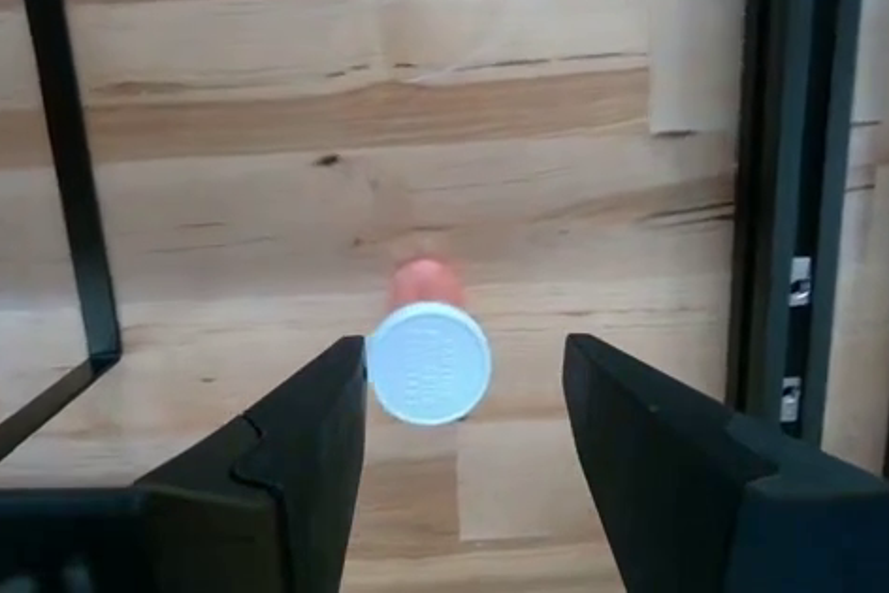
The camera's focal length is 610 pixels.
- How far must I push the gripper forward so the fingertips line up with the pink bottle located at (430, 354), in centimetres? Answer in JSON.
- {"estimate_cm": 1.3}
